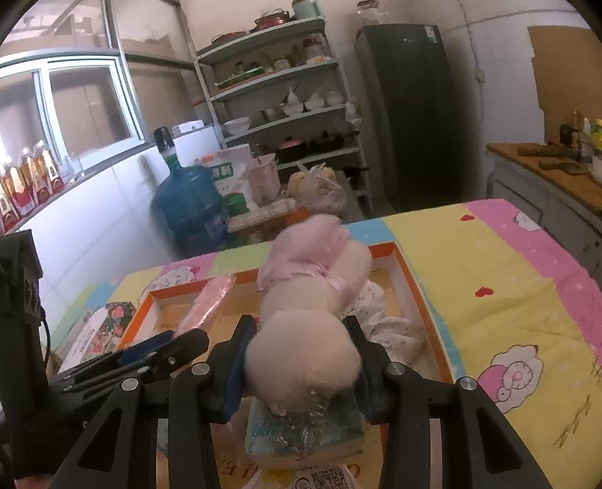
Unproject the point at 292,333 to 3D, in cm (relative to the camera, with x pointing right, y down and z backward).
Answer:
(-0.3, 3.4, -9.0)

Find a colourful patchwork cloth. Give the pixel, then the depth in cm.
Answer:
(506,304), 15.3 cm

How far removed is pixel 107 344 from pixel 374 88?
187.7 cm

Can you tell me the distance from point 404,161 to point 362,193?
441mm

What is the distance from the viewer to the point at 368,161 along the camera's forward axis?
6.342 ft

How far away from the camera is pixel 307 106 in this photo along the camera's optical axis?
158.8cm

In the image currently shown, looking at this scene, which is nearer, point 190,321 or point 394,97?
point 190,321

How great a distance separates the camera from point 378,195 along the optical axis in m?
2.066

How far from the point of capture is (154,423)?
5.6cm

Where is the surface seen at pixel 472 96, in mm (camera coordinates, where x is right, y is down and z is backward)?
(1218, -1078, -1201)

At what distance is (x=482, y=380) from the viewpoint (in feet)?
0.374

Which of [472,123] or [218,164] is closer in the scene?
[218,164]

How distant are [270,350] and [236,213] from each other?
113.6 centimetres

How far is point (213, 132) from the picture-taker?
5.298 ft

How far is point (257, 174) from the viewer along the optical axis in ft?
4.198

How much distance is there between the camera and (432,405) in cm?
5.8

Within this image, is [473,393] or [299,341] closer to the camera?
[473,393]

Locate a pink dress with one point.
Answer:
[304, 252]

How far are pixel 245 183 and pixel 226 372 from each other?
4.143 feet
